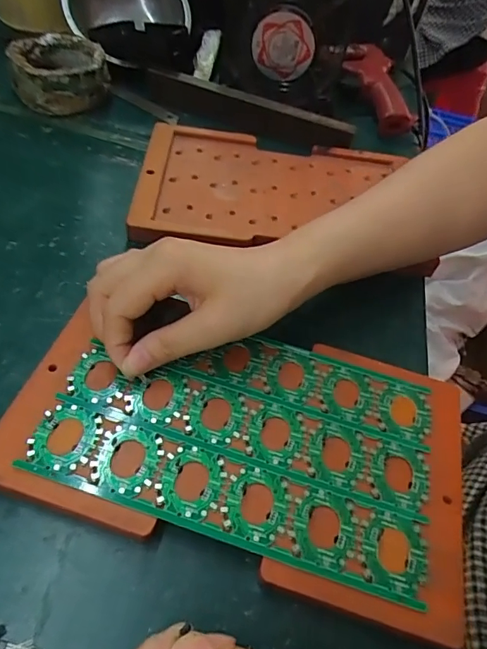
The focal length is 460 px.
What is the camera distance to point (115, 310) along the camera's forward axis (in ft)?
0.793

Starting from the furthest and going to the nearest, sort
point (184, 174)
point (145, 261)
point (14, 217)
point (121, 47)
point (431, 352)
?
point (431, 352) → point (121, 47) → point (184, 174) → point (14, 217) → point (145, 261)

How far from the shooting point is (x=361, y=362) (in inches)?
11.40

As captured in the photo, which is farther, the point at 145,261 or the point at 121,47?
the point at 121,47

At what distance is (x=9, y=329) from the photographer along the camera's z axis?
0.286m

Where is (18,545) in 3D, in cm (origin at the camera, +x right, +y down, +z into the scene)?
(-10.6, 10.4, 21.6)

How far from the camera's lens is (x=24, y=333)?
28.6 centimetres

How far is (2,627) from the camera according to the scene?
197mm

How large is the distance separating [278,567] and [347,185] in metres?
0.315

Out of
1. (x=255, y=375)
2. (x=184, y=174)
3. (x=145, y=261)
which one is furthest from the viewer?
(x=184, y=174)

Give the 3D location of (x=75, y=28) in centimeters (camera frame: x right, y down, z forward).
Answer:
(-16.3, -28.8, 44.5)

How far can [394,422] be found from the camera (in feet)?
0.870

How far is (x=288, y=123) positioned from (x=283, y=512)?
1.155 feet

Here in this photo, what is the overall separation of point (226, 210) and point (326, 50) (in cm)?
29.7

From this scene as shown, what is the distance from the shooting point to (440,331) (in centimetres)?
78.3

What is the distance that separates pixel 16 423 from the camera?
23.7cm

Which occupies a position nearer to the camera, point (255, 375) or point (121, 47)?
point (255, 375)

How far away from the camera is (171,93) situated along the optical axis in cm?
45.2

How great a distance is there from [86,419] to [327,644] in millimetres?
157

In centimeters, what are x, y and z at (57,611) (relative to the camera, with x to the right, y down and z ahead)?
(-8.2, 12.7, 20.3)

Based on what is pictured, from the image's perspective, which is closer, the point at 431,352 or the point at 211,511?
the point at 211,511

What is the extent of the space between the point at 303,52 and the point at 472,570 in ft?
1.456

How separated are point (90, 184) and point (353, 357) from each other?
250mm
